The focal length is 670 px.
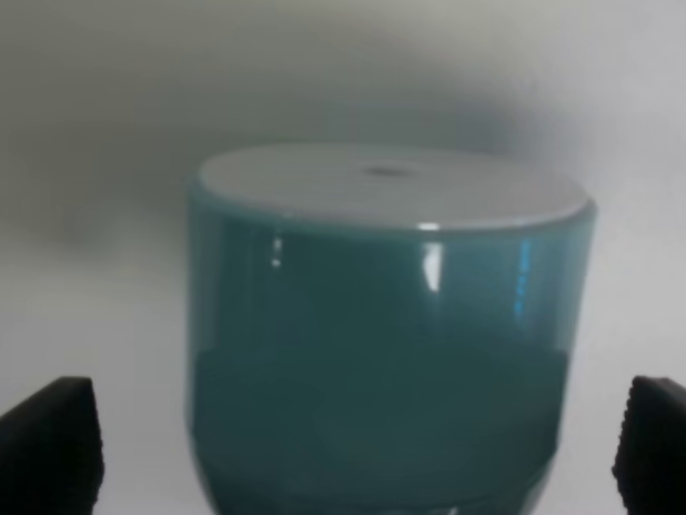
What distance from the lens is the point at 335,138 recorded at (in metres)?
0.154

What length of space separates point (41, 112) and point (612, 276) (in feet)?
0.451

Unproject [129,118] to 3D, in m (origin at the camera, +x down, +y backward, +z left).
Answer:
(-0.032, -0.153, 0.048)

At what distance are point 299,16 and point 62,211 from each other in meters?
0.072

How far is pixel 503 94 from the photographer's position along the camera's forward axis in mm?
149

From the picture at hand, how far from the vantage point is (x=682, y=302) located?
160 mm

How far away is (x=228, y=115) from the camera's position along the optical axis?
0.152 meters

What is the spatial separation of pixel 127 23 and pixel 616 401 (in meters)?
0.146

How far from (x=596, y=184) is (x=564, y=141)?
1.3cm

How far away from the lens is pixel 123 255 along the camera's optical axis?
0.163 metres

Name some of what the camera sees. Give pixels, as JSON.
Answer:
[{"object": "sharpener", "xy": [392, 325]}]

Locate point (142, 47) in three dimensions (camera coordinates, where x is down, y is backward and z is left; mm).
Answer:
(-46, -148, 44)

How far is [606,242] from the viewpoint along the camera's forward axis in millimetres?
157

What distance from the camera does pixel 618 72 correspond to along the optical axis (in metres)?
0.146

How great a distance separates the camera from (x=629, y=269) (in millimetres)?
159
